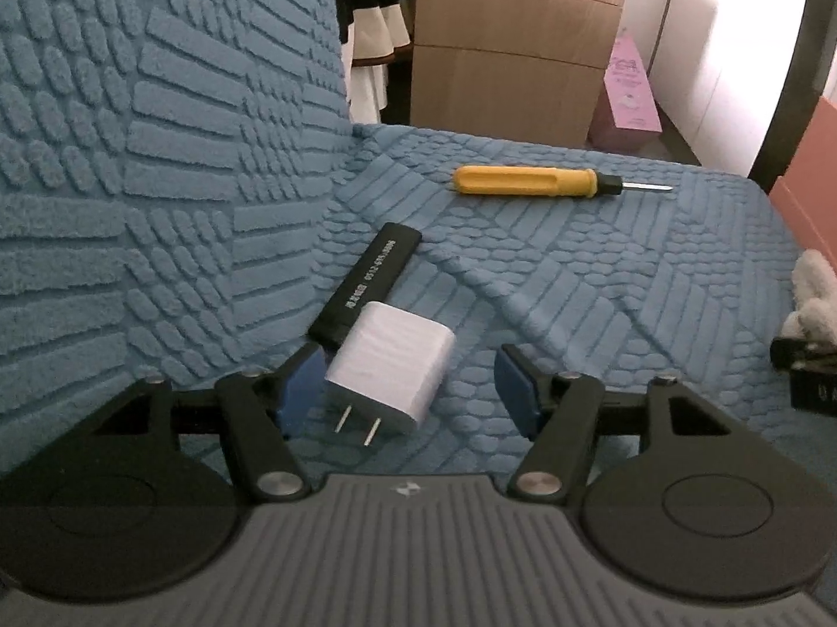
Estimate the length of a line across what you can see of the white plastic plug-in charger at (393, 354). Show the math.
Real size ~ 4.8 cm
Edge pixels: (365, 417), (412, 314)
Size in the image = sqrt((412 - 365)**2 + (417 - 314)**2) = 113 px
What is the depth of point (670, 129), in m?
1.065
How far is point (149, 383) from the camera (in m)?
0.086
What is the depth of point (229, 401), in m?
0.084
